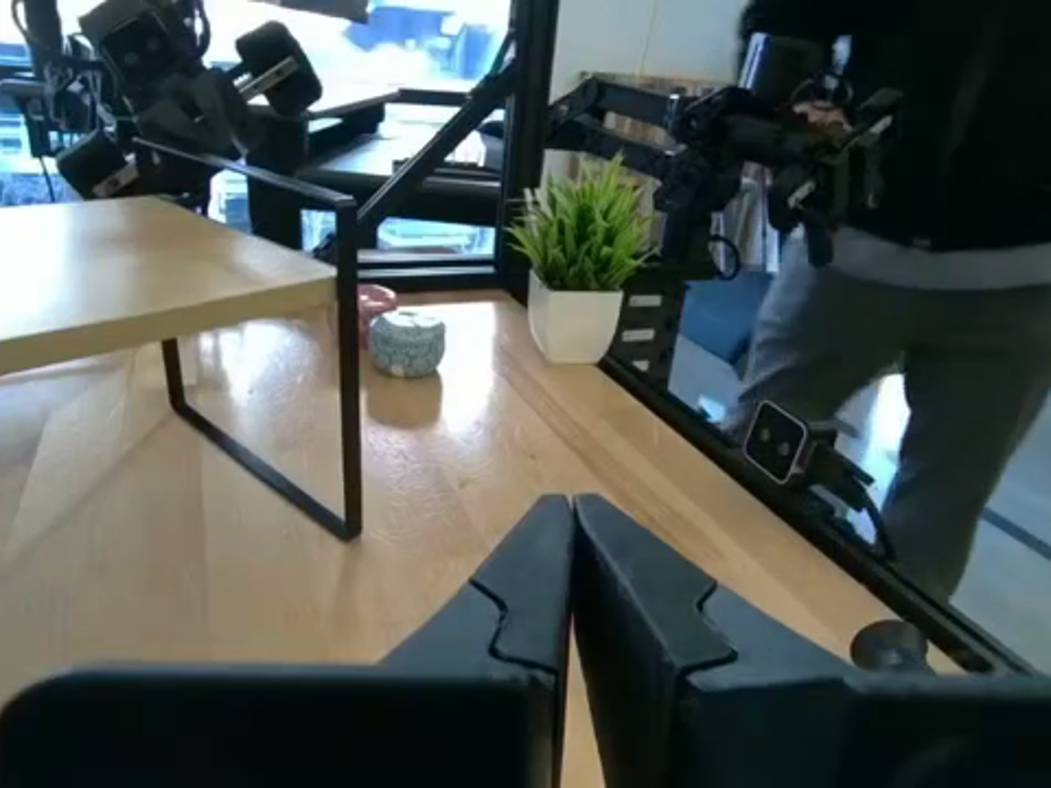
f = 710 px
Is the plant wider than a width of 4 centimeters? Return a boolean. true
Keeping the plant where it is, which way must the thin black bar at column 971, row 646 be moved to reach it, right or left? left
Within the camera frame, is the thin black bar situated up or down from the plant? down
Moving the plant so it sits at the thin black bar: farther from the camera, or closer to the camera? closer
